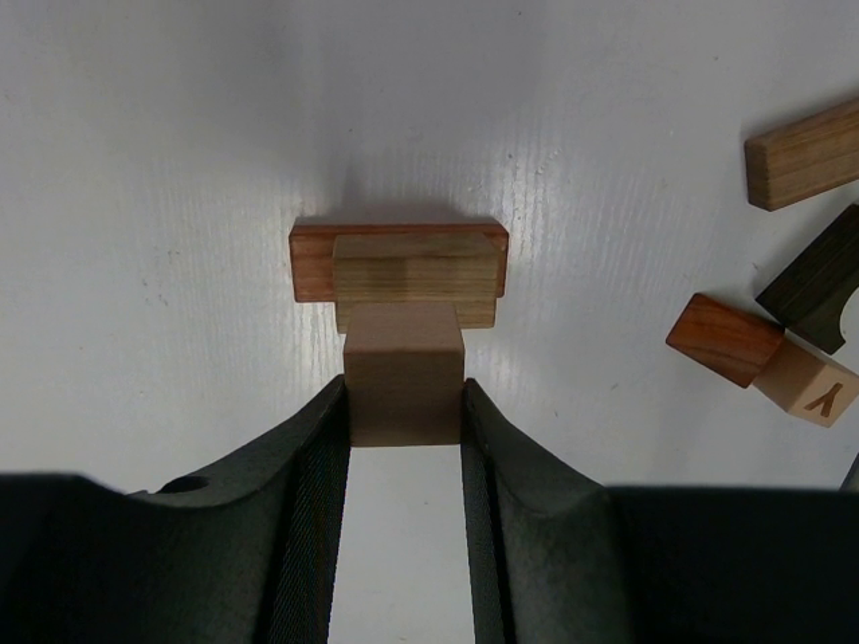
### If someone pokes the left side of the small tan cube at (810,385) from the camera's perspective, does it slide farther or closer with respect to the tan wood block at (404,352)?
farther

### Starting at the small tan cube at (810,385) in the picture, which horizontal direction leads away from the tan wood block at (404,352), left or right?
right

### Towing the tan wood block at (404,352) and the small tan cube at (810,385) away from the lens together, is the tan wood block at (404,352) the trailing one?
yes

